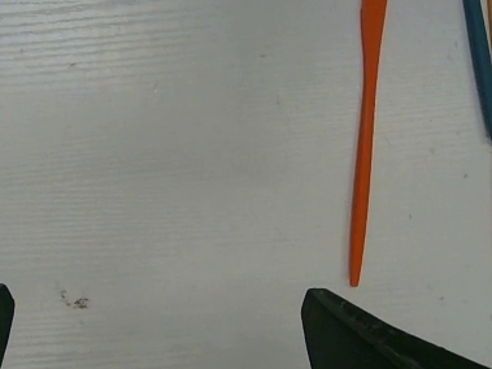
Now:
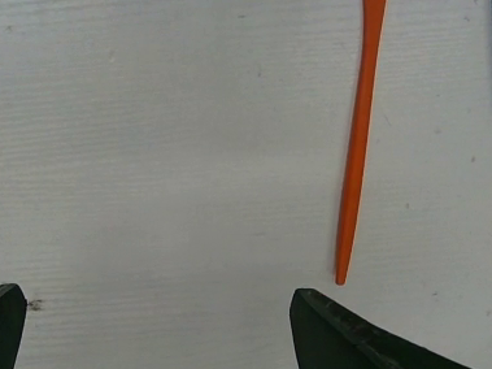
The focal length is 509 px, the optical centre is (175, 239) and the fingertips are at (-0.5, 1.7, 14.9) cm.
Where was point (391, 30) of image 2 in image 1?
[387, 66]
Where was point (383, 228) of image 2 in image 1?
[390, 236]
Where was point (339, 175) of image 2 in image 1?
[348, 189]
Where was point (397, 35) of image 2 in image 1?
[393, 71]
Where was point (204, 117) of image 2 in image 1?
[231, 139]
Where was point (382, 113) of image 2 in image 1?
[383, 136]
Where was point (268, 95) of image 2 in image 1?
[285, 120]
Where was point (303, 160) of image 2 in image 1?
[316, 176]
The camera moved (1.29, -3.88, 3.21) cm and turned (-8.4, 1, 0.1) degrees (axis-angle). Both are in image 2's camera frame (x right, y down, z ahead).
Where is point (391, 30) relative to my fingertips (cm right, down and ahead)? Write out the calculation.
In image 1: (387, 66)
Lens distortion: small
With the camera's turn undone = (387, 66) rotated by (8.4, -1, -0.1) degrees = (389, -21)
Shift in y = -21 − 30 = -51 px
Pixels from centre = -21 − 239 = -260 px
Depth = (focal length × move down − pixels from centre × move ahead) / shift = (509 × (-3.88) − (-260) × 3.21) / (-51) = (-1974.92 − (-834.6)) / (-51) = -1140.32 / (-51) = 22.4 cm
Right of the camera = (x − centre x) × depth / focal length = (391 − 175) × 22.4 / 509 = 9.5 cm
Down from the camera = (y − centre y) × depth / focal length = (30 − 239) × 22.4 / 509 = -9.2 cm
Offset = (right, down, depth) − fingertips = (9.5, -9.2, 22.4) − (-0.5, 1.7, 14.9) = (10.0, -10.9, 7.5) cm
Is that point where the fingertips would close? no
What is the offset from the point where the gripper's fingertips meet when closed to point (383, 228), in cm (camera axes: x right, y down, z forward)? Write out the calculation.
In image 1: (390, 236)
Lens distortion: small
With the camera's turn undone = (390, 236) rotated by (8.4, -1, -0.1) degrees = (382, 161)
Shift in y = 161 − 228 = -67 px
Pixels from centre = 161 − 239 = -78 px
Depth = (focal length × move down − pixels from centre × move ahead) / shift = (509 × (-3.88) − (-78) × 3.21) / (-67) = (-1974.92 − (-250.38)) / (-67) = -1724.54 / (-67) = 25.7 cm
Right of the camera = (x − centre x) × depth / focal length = (383 − 175) × 25.7 / 509 = 10.5 cm
Down from the camera = (y − centre y) × depth / focal length = (228 − 239) × 25.7 / 509 = -0.6 cm
Offset = (right, down, depth) − fingertips = (10.5, -0.6, 25.7) − (-0.5, 1.7, 14.9) = (11.0, -2.3, 10.8) cm
Is that point where the fingertips would close? no
